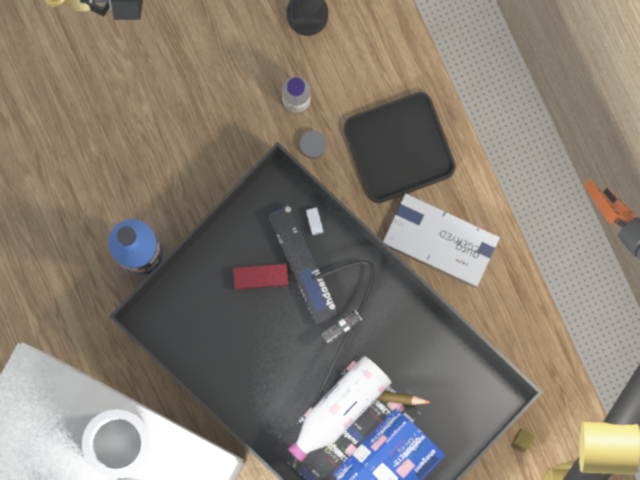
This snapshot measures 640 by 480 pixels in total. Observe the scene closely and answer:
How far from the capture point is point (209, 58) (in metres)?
4.173

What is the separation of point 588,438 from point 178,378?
0.836 metres

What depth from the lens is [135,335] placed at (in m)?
4.125

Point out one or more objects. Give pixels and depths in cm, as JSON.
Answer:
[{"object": "box", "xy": [302, 265], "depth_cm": 410.0}]

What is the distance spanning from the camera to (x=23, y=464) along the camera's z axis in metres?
3.682

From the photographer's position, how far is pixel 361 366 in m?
3.983

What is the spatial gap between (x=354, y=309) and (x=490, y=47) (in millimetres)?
1080

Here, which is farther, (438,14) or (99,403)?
(438,14)

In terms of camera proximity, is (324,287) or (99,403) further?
(324,287)

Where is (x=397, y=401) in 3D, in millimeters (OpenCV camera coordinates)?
(129, 268, 4065)

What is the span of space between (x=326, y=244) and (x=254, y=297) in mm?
151

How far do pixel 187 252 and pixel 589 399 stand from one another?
72.2 centimetres

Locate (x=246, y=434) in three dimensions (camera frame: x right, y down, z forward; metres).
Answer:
(-0.123, 0.327, 4.109)

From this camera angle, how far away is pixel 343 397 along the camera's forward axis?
3967 millimetres

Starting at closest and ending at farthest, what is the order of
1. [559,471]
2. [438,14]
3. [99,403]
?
1. [99,403]
2. [559,471]
3. [438,14]

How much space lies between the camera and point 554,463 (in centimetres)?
410.7

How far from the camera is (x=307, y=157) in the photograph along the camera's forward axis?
4.156 meters

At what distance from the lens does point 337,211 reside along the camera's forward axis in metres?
4.145
